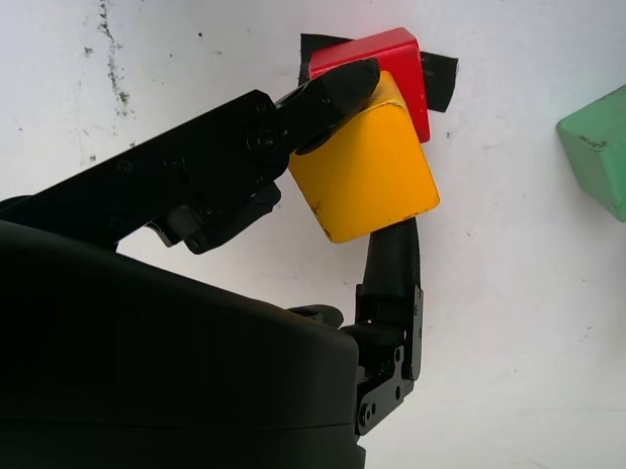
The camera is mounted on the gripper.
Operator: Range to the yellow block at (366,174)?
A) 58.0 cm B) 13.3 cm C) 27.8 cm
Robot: B
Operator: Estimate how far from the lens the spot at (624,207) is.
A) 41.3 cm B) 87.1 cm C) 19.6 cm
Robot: C
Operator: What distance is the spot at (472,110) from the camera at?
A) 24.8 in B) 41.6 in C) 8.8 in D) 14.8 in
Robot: C
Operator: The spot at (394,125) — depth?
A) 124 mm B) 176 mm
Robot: A
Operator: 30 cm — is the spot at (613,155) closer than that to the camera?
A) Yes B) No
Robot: A
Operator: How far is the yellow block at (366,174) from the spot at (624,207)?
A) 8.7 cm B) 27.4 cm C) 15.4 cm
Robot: C
